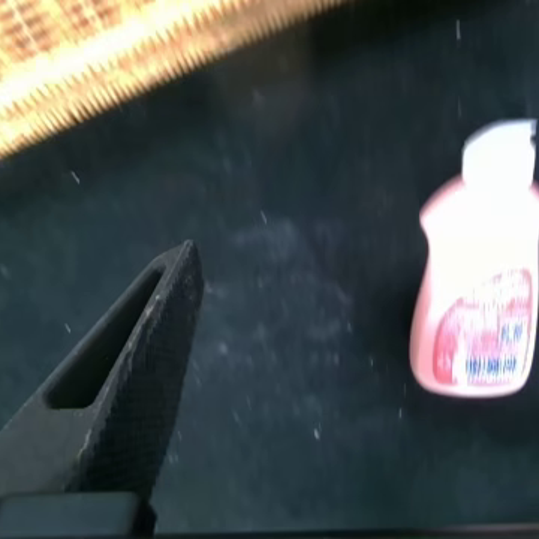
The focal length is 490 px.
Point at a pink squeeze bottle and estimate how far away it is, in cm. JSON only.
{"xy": [485, 211], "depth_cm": 19.3}
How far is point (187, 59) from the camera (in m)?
0.194
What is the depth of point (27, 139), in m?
0.207
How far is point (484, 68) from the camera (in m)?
0.199
